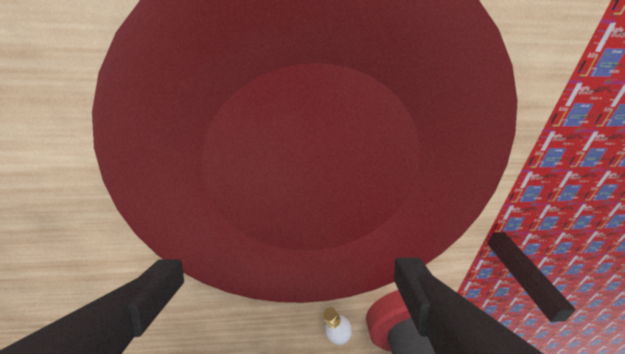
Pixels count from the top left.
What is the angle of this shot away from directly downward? Around 34 degrees.
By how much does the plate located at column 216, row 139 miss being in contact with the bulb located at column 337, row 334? Around 2.5 centimeters.
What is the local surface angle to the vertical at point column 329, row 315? Around 0 degrees.
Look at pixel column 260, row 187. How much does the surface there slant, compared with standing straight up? Around 90 degrees.
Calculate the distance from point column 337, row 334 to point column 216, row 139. Around 21.2 centimeters.
